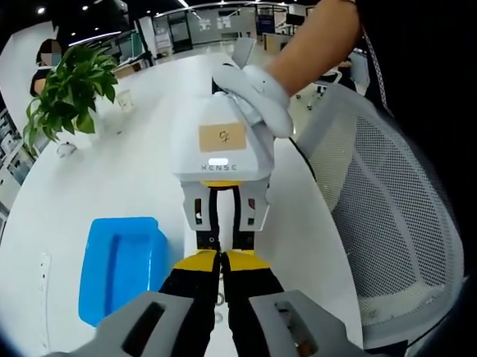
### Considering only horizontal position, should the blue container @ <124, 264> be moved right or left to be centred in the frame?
right

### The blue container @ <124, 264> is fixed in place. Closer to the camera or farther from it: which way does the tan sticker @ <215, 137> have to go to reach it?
farther

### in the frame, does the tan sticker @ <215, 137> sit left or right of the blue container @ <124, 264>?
right

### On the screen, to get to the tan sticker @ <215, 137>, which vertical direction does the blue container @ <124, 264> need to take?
up

